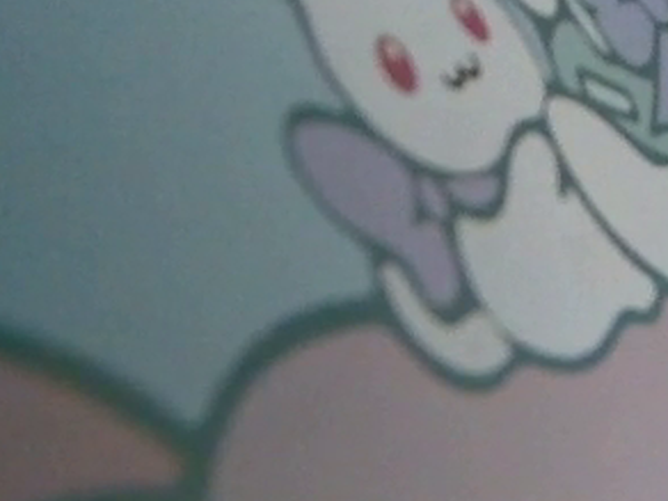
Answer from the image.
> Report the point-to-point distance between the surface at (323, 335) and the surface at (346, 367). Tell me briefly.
0.002m or so.
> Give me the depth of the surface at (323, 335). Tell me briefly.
Estimated at 0.045m.
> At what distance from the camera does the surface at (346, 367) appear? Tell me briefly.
Its depth is about 0.045m.
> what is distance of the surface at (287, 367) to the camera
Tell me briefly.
About 0.043m from the camera.
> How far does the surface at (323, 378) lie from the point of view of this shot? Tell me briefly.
Looks like 0.044m.
